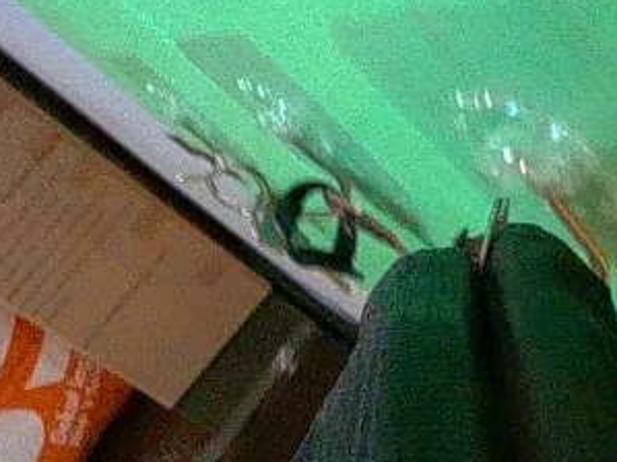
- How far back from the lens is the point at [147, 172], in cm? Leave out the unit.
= 86.6
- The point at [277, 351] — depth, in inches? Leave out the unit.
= 33.4
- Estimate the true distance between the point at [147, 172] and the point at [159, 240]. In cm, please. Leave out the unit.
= 7.1
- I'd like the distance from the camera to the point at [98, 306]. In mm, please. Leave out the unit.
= 883
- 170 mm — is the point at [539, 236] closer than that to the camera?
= yes
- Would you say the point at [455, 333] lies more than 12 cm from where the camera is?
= no
